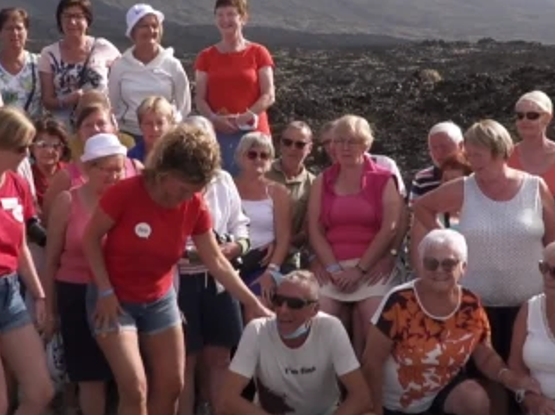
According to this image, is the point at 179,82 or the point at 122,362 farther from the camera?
the point at 179,82

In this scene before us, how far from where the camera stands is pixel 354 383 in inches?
173

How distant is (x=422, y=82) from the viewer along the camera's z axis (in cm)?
2128

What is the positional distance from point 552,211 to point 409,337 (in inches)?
39.5

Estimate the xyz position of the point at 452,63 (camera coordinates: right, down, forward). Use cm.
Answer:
(520, -430, 2843)

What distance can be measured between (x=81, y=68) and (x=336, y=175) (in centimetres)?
198

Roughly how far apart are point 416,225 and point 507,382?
1.04 m

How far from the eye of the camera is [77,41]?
20.3ft

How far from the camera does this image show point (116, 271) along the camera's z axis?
171 inches

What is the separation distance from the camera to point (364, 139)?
5.17 metres

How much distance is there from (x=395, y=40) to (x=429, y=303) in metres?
65.6

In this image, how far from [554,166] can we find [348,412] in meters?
1.82

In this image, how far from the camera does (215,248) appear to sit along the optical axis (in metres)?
4.53

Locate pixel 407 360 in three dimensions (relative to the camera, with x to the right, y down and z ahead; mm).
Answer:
(605, 710, 4466)

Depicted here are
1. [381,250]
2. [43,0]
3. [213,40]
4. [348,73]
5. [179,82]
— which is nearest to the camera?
[381,250]

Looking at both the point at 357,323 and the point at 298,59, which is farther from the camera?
the point at 298,59

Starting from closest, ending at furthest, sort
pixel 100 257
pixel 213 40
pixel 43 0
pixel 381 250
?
1. pixel 100 257
2. pixel 381 250
3. pixel 213 40
4. pixel 43 0

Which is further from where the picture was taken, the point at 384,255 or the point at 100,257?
the point at 384,255

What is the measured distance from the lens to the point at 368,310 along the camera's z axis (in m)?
5.11

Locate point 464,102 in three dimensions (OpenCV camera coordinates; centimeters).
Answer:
(387, -218, 1978)

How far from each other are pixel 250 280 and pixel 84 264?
1.05 metres

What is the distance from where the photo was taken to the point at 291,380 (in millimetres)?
4506

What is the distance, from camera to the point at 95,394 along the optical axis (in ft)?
15.7
